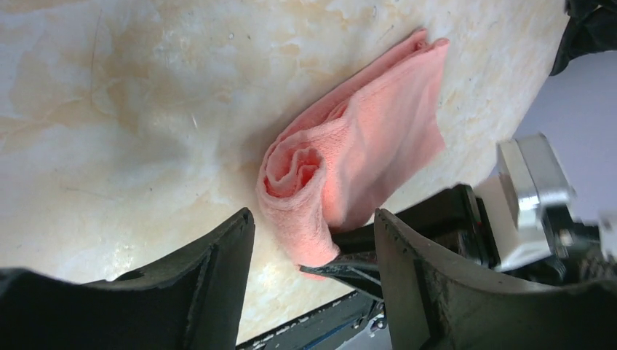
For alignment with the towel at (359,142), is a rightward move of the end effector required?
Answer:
Yep.
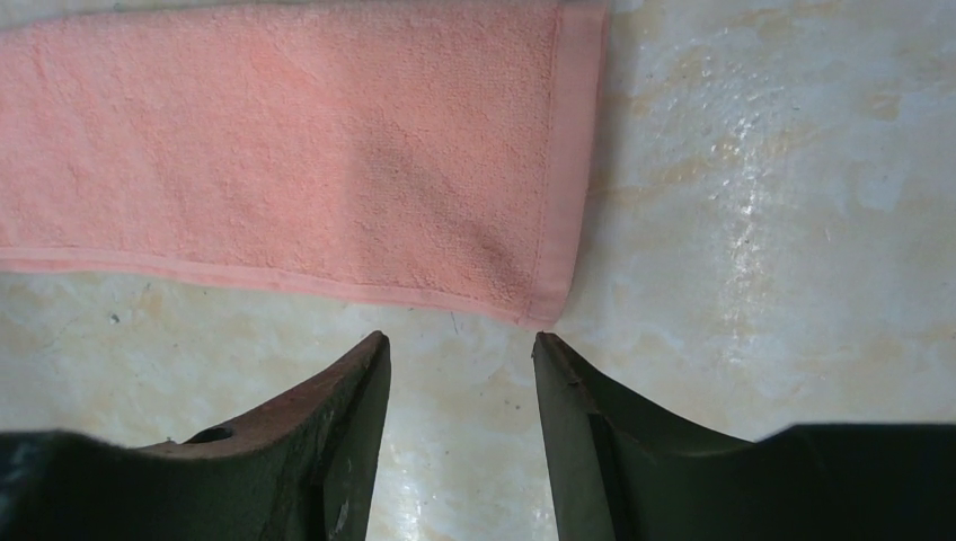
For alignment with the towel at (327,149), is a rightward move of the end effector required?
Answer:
Nope.
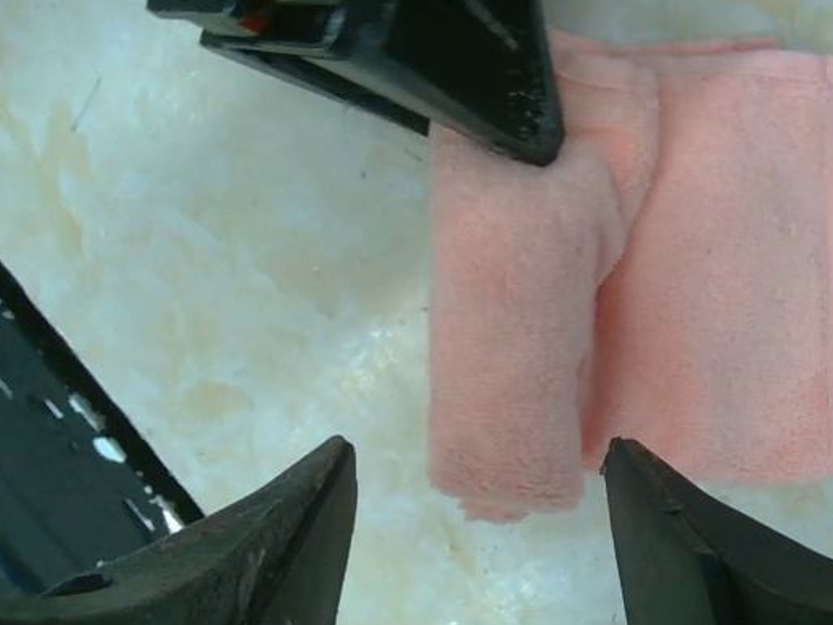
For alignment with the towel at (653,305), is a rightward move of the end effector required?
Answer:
Yep.
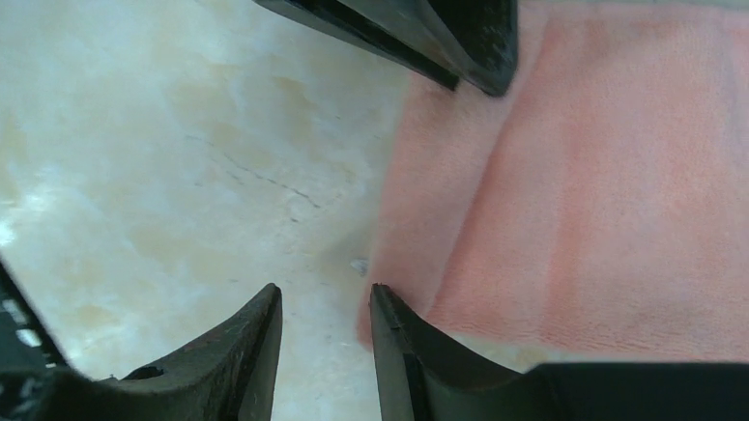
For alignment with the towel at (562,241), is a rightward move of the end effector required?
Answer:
Yep.
